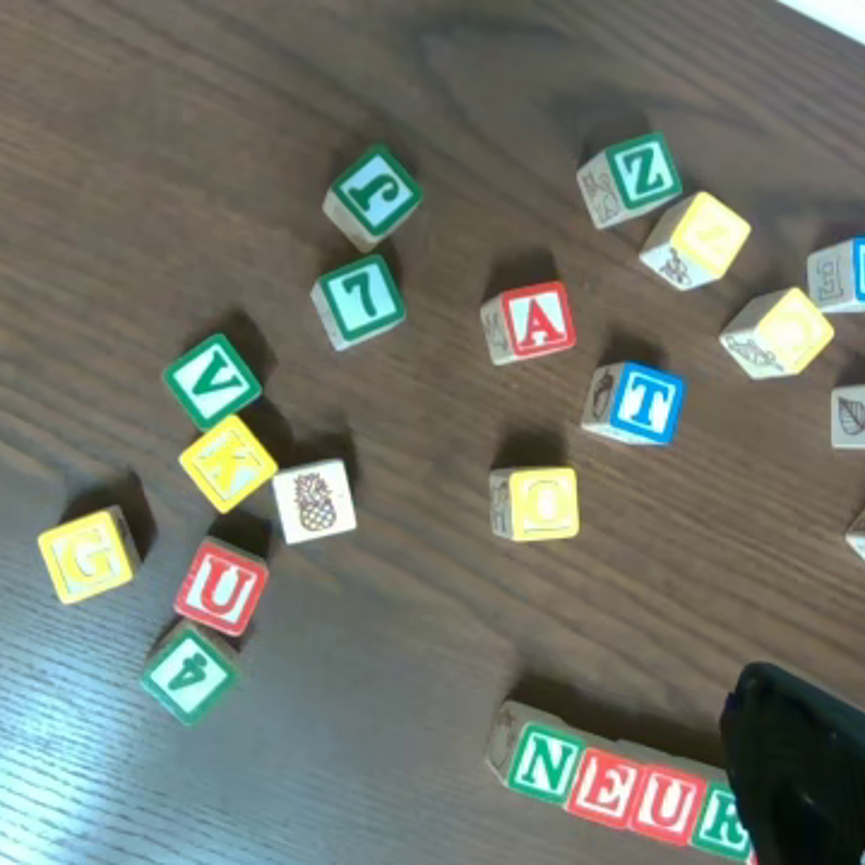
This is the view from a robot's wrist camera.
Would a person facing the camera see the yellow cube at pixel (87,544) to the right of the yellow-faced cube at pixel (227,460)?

Yes.

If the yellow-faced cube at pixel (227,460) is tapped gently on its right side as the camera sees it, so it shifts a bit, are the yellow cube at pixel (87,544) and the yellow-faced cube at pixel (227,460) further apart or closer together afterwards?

Closer together.

